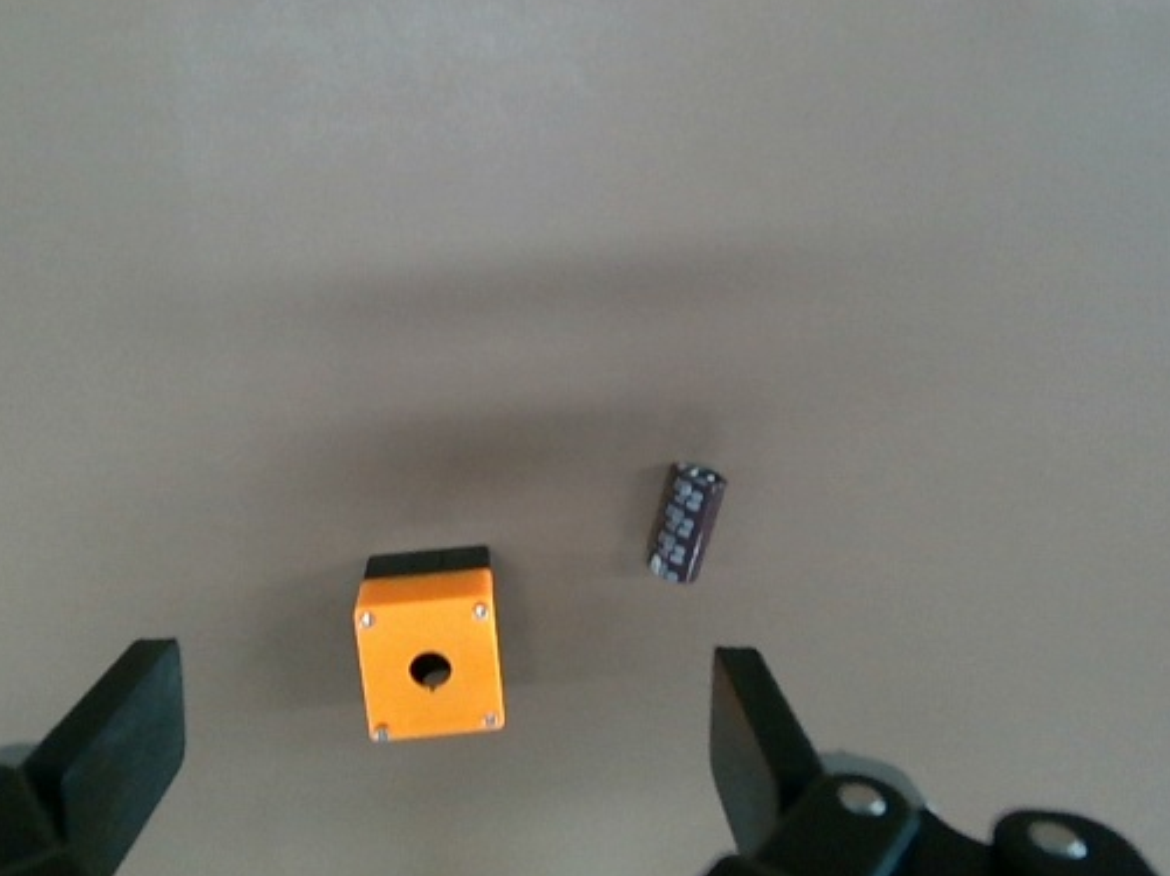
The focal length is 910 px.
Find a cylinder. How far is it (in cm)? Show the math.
Location: (690, 519)
Edge pixels: (665, 580), (701, 466)
Size in the image = √((701 - 665)² + (580 - 466)²) = 120 px
Physical size ≈ 6.8 cm
Depth = focal length × physical size / size in the image = 910 × 6.8 / 120 = 51.6 cm
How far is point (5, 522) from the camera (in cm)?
50.5
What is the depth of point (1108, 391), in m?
0.524
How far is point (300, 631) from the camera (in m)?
0.530
